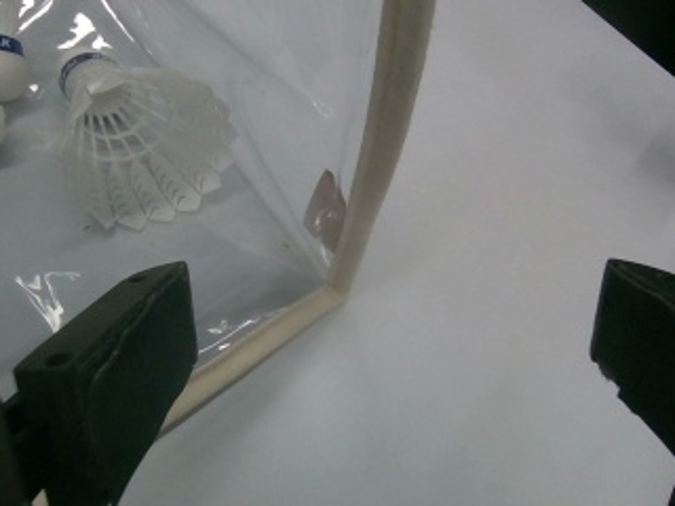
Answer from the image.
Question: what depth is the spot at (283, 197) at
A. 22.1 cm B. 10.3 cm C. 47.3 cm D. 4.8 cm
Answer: A

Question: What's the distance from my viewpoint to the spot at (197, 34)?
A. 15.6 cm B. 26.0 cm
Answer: B

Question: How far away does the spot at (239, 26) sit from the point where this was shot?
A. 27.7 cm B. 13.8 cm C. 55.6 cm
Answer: A

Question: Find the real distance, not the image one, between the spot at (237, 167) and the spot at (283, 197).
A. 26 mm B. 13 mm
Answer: A

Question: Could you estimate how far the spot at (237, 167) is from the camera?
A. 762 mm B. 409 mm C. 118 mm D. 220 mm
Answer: D

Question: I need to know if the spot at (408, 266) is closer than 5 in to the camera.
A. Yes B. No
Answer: B

